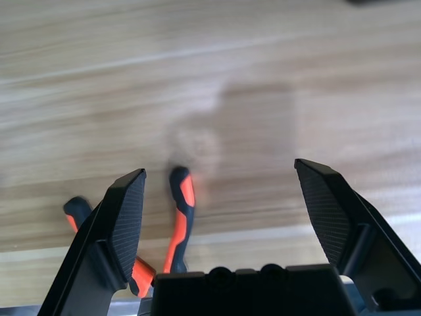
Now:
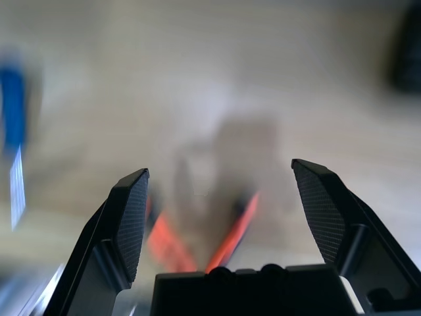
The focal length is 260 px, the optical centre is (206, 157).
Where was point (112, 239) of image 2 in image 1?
on the gripper
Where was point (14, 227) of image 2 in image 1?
out of view
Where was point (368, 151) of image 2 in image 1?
[347, 66]
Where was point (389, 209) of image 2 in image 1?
[390, 130]
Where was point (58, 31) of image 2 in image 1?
out of view
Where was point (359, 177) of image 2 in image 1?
[344, 100]
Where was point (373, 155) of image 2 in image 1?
[355, 68]
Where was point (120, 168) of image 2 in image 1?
[66, 164]
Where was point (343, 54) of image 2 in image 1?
out of view
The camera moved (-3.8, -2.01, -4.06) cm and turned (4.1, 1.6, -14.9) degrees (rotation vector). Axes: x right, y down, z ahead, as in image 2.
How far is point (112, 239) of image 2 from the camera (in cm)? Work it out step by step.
Match in image 1: it moves with the camera, so can't triangulate
Estimated depth ≈ 7.9 cm
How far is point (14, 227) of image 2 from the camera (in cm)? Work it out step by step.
Match in image 1: out of view, so can't triangulate
Estimated depth ≈ 26.6 cm
